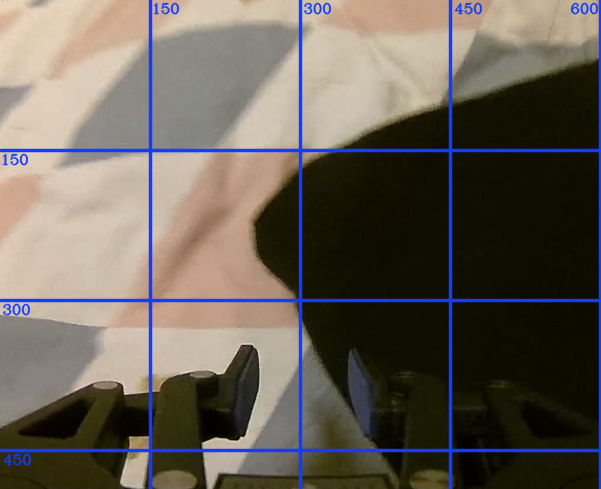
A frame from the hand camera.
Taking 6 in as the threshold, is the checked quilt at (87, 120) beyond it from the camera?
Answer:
yep
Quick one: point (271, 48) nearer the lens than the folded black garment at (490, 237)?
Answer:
nope
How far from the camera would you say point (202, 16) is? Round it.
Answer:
13 in
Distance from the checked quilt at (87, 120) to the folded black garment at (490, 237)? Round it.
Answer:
12 in
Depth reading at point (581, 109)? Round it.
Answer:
9 in
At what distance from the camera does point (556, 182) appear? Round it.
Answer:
9 in
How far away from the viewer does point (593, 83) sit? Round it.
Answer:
9 in
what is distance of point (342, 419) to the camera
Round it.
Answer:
8 in
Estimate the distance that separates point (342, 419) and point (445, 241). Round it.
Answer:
4 in
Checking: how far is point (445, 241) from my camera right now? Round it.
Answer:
9 in
